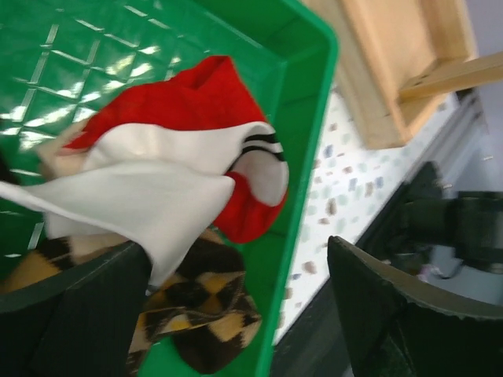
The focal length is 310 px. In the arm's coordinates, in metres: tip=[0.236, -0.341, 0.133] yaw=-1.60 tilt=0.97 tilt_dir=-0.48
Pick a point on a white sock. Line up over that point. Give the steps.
White sock: at (157, 196)
Spot straight below the gripper: (165, 220)
Error right in the image ≈ -0.030 m
Error up in the image ≈ 0.021 m
Image right, in the arm's axes = (cos(yaw), sin(yaw)) = (cos(-1.60), sin(-1.60)) = (-0.029, -1.000)
Image up, in the arm's axes = (-sin(yaw), cos(yaw)) = (1.000, -0.029)
Move = error right * image right + error up * image up = -0.030 * (-0.029, -1.000) + 0.021 * (1.000, -0.029) = (0.022, 0.029) m
Goal = tip + move = (0.236, -0.341) + (0.022, 0.029) = (0.258, -0.312) m
Length of the move = sqrt(0.022^2 + 0.029^2) = 0.036 m
Lined up before the move (within 0.02 m)? 0.036 >= 0.02, so no
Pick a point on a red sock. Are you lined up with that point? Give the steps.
Red sock: at (196, 94)
Spot straight below the gripper: (165, 220)
Error right in the image ≈ 0.016 m
Error up in the image ≈ 0.099 m
Image right, in the arm's axes = (cos(yaw), sin(yaw)) = (cos(-1.60), sin(-1.60)) = (-0.029, -1.000)
Image up, in the arm's axes = (-sin(yaw), cos(yaw)) = (1.000, -0.029)
Move = error right * image right + error up * image up = 0.016 * (-0.029, -1.000) + 0.099 * (1.000, -0.029) = (0.099, -0.019) m
Goal = tip + move = (0.236, -0.341) + (0.099, -0.019) = (0.335, -0.360) m
Length of the move = sqrt(0.099^2 + (-0.019)^2) = 0.101 m
Lined up (within 0.02 m)? 0.101 >= 0.02, so no
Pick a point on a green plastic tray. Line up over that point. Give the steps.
Green plastic tray: at (310, 118)
Spot straight below the gripper: (165, 220)
Error right in the image ≈ 0.108 m
Error up in the image ≈ 0.085 m
Image right, in the arm's axes = (cos(yaw), sin(yaw)) = (cos(-1.60), sin(-1.60)) = (-0.029, -1.000)
Image up, in the arm's axes = (-sin(yaw), cos(yaw)) = (1.000, -0.029)
Move = error right * image right + error up * image up = 0.108 * (-0.029, -1.000) + 0.085 * (1.000, -0.029) = (0.082, -0.110) m
Goal = tip + move = (0.236, -0.341) + (0.082, -0.110) = (0.318, -0.451) m
Length of the move = sqrt(0.082^2 + (-0.110)^2) = 0.137 m
Lined up before the move (within 0.02 m)? 0.137 >= 0.02, so no
